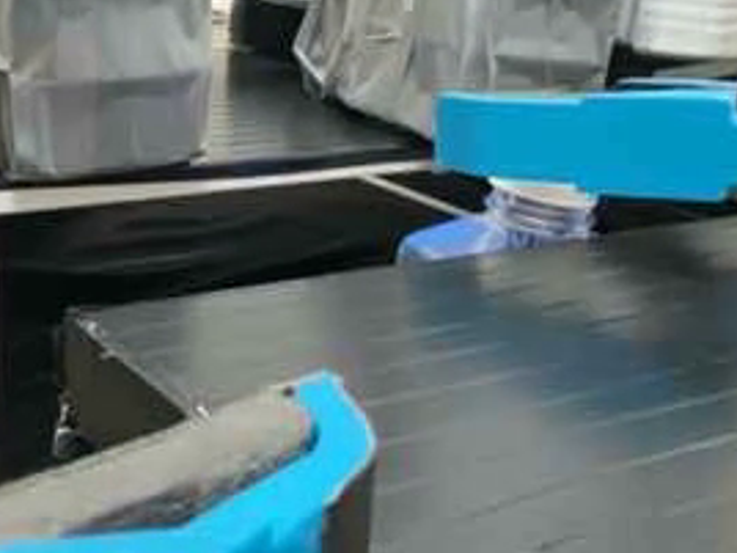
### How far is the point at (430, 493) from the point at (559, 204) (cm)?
21.0

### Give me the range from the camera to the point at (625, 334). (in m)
0.355

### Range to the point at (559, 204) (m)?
0.441

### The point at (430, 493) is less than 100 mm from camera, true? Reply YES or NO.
NO

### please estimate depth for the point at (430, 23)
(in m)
0.527

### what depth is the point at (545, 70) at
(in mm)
544

